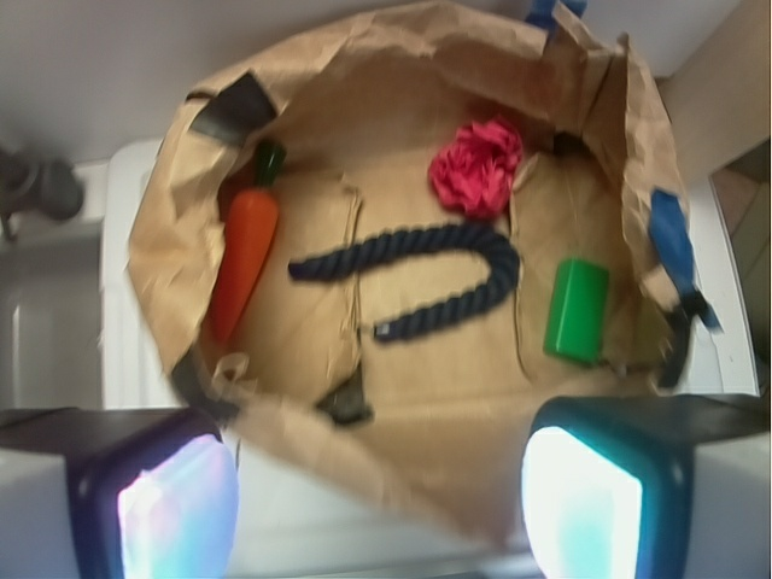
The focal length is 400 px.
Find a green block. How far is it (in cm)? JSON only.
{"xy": [577, 310], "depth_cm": 24.1}
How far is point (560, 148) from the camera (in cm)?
26.6
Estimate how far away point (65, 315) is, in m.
0.318
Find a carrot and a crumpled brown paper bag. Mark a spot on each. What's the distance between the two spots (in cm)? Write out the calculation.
Carrot: at (245, 256), depth ≈ 24.6 cm
Crumpled brown paper bag: at (398, 72), depth ≈ 22.9 cm
Offset in the image plane ≈ 14.2 cm
Depth offset = 24.6 - 22.9 = 1.7 cm
Straight-line distance = √(offset in the image plane² + depth offset²) = √(14.2² + 1.7²) = 14.3 cm
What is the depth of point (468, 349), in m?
0.248
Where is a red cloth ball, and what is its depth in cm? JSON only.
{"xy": [477, 167], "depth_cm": 23.9}
